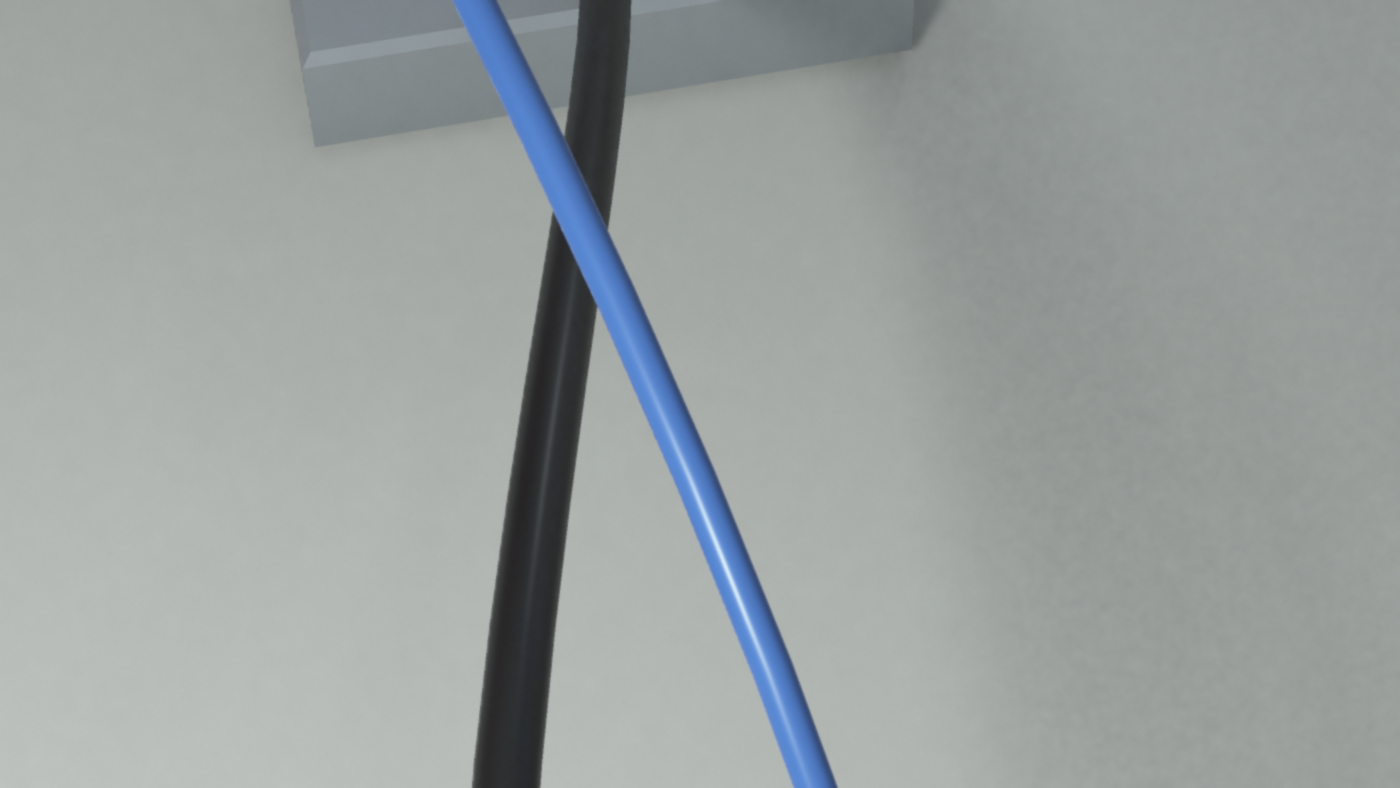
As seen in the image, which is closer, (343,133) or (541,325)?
(541,325)

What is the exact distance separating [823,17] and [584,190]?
0.850ft

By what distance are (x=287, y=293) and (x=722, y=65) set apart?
93 millimetres

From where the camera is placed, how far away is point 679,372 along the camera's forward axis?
0.805 meters

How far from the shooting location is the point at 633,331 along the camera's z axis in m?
0.565

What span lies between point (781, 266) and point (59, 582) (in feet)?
0.477

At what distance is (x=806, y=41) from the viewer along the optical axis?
0.830 meters

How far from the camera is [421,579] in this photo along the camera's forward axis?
78.3cm

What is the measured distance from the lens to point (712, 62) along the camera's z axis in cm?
83.0

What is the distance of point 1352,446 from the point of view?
31.29 inches

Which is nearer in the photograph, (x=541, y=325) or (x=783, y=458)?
(x=541, y=325)

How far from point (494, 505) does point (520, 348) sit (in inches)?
1.31

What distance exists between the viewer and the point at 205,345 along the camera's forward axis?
80.9 cm

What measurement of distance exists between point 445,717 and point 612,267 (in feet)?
0.712

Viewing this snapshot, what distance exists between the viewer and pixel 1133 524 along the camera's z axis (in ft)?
2.583

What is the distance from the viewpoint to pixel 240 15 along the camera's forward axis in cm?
84.8

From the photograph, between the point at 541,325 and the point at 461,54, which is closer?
the point at 541,325

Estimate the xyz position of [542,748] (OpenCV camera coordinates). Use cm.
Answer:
(-2.0, 4.5, 56.0)

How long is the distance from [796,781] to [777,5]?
28.5 cm

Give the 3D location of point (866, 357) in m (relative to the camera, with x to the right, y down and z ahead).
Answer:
(0.031, -0.007, 0.806)

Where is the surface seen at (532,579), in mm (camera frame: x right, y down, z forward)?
(-22, 24, 578)
